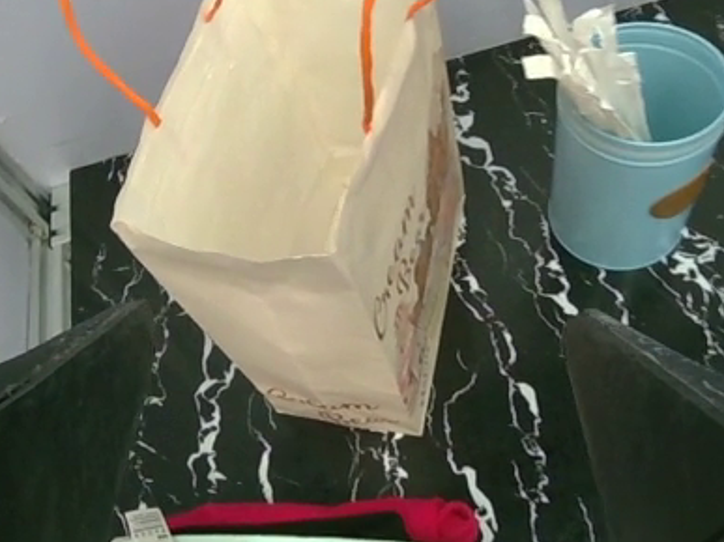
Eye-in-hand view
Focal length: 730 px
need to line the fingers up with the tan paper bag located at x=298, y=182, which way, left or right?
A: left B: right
A
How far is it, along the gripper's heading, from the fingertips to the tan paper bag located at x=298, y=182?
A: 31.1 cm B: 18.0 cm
A
